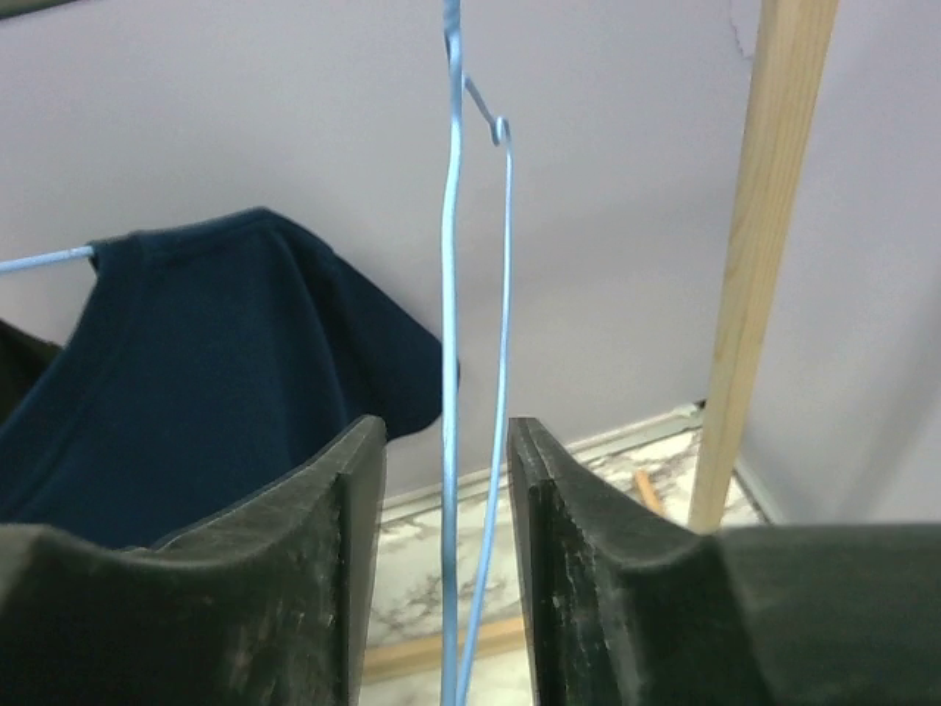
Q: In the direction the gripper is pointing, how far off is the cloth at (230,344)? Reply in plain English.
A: Approximately 145 mm.
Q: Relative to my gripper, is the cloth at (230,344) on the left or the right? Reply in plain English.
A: The answer is left.
